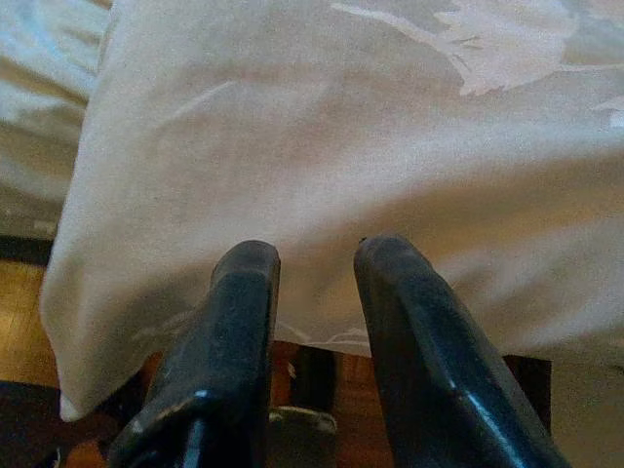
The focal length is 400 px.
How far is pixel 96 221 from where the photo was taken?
163 millimetres

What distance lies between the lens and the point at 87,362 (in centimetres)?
17.5

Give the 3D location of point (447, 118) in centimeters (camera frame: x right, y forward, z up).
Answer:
(5.6, 15.6, 4.5)

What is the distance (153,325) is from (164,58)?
11.7 cm

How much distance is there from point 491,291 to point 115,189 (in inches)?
6.31

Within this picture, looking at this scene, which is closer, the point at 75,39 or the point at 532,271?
the point at 532,271

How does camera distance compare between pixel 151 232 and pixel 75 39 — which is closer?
pixel 151 232

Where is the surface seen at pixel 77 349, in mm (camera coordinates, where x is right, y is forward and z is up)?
(-101, 172, -52)

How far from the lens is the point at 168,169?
0.156 m

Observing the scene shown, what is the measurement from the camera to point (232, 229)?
155 mm

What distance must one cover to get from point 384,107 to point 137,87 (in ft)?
0.326

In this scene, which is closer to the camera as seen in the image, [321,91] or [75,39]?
[321,91]

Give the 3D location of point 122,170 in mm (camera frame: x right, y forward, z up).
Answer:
(-75, 159, 24)

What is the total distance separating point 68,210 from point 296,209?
0.330ft

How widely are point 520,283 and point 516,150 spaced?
0.054 meters

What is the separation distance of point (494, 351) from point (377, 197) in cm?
9.3

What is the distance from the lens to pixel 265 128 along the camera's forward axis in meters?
0.151

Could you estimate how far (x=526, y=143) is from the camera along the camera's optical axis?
0.497 ft

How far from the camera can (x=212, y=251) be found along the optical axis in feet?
0.522

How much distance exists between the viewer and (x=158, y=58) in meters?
0.158

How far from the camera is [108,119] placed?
15.9 centimetres
